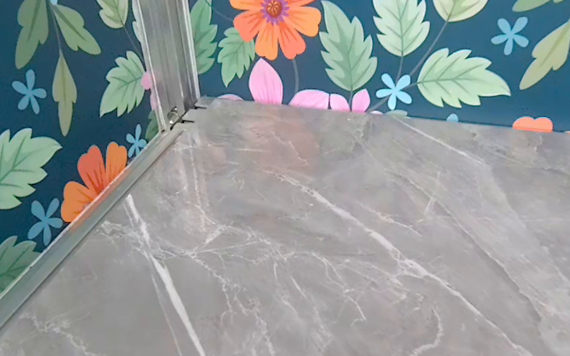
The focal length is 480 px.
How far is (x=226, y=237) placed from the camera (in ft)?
1.00

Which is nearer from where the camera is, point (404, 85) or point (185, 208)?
point (185, 208)

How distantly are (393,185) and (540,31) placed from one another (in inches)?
7.31

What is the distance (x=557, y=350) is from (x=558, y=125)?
0.27 metres

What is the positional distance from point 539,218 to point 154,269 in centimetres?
24.5

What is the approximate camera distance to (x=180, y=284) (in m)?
0.27

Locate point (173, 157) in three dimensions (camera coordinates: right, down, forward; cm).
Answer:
(-9.0, -1.3, 39.2)

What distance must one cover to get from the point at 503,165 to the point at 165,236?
250mm

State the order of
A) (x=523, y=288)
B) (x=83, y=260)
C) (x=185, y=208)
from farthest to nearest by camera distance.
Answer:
(x=185, y=208)
(x=83, y=260)
(x=523, y=288)

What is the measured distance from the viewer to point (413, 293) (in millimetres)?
259

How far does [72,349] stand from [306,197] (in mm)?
174

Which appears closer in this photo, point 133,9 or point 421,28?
point 421,28

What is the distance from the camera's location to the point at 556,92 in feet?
1.39

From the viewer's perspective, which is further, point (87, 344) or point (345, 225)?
point (345, 225)

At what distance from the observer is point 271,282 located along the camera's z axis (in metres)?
0.27

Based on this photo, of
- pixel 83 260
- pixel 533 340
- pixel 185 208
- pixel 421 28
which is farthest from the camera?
pixel 421 28

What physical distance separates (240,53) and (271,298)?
0.30 metres

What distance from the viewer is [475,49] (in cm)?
42.8

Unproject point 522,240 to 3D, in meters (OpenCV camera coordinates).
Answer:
(0.145, 0.037, 0.291)

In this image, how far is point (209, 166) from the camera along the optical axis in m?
0.38

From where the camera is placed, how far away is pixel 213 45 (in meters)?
0.50

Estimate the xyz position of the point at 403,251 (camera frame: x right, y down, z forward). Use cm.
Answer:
(7.1, 4.3, 28.8)

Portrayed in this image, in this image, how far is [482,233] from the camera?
11.74 inches
